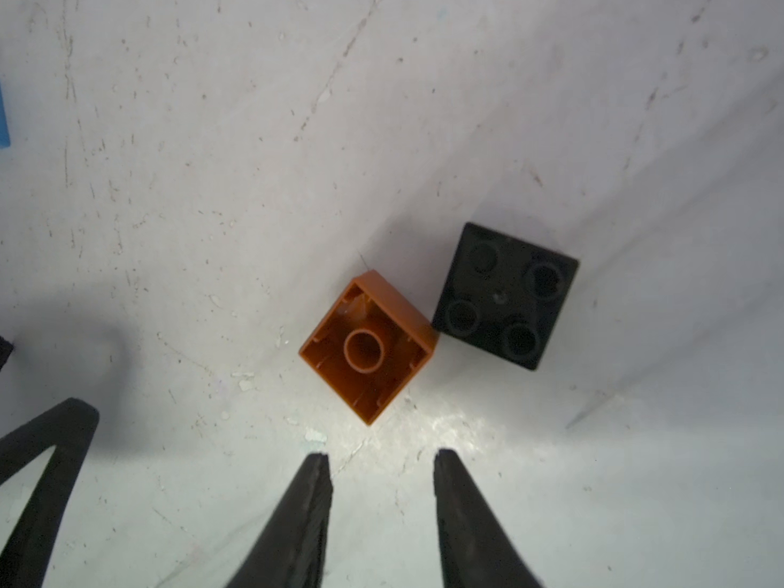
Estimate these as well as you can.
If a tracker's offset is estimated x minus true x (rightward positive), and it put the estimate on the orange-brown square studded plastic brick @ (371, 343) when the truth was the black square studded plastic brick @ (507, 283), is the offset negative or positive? Negative
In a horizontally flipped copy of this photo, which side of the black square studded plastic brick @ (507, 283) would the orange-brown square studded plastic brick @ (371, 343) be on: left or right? Right
